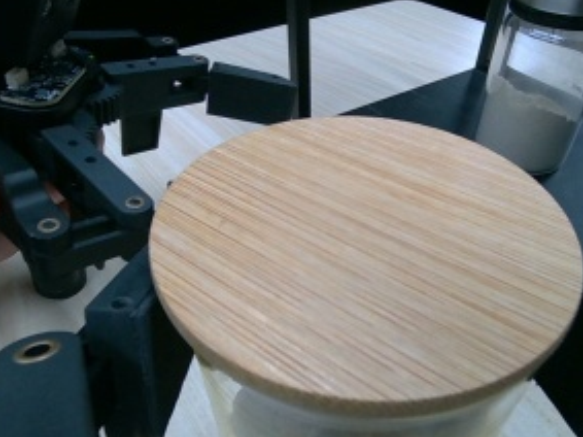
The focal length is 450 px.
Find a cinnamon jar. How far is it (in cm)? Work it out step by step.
Location: (367, 285)
Opposite edges: (157, 292), (581, 292)
Size in pixels = 581 − 157 = 424 px
Real size ≈ 5.5 cm
Depth = focal length × real size / size in pixels = 450 × 5.5 / 424 = 5.8 cm
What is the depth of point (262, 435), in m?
0.062
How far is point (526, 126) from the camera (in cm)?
25.6
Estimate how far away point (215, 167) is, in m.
0.077
